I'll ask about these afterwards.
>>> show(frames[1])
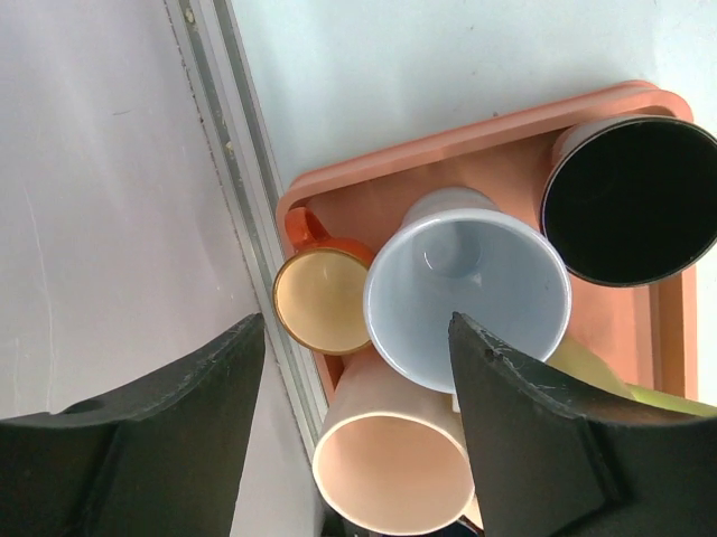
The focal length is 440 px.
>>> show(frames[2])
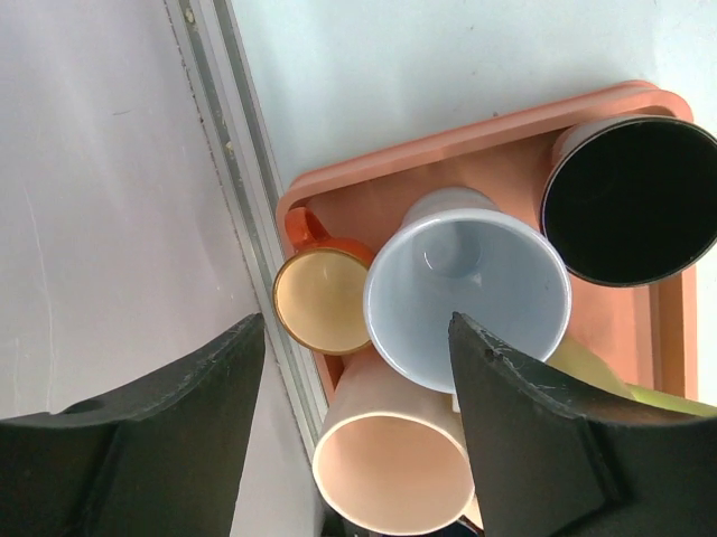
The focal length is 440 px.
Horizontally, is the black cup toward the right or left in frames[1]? right
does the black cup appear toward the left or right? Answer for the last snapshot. right
